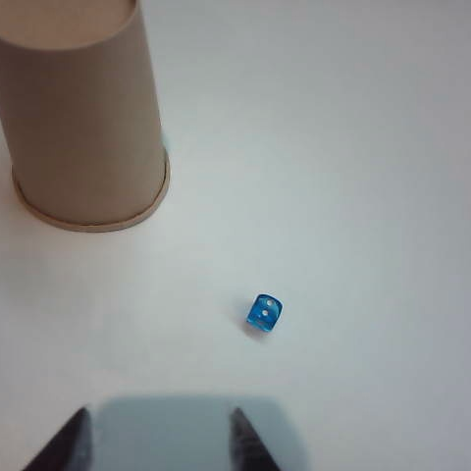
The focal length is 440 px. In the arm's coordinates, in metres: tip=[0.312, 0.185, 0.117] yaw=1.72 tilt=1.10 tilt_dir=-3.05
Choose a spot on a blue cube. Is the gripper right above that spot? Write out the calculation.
Blue cube: pixel (266, 311)
Spot straight below the gripper: (152, 449)
Offset right in the picture ≈ 0.042 m
Offset up in the picture ≈ 0.051 m
Picture right, in the arm's axes = (cos(yaw), sin(yaw)) = (cos(1.72), sin(1.72)) = (-0.149, 0.989)
Picture up, in the arm's axes = (-sin(yaw), cos(yaw)) = (-0.989, -0.149)
Move = offset right × picture right + offset up × picture up = 0.042 × (-0.149, 0.989) + 0.051 × (-0.989, -0.149) = (-0.057, 0.034) m
Target = tip + move = (0.312, 0.185) + (-0.057, 0.034) = (0.255, 0.219) m
Distance to move = √((-0.057)² + 0.034²) = 0.066 m
Lined up (within 0.02 m)? 0.066 ≥ 0.02, so no
